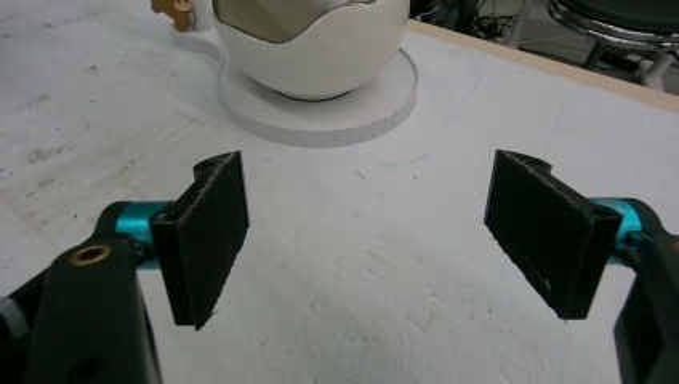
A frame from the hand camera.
Depth estimate for pixel (x=481, y=340), please. Give it in cm.
15.9

How far does pixel (x=249, y=264) lie from the point of view of this shot, in cm?
18.2

How far is pixel (x=289, y=140) from where the picture was taken, in cm?
24.4

Pixel (x=530, y=45) or pixel (x=297, y=69), which one's closer?
pixel (x=297, y=69)

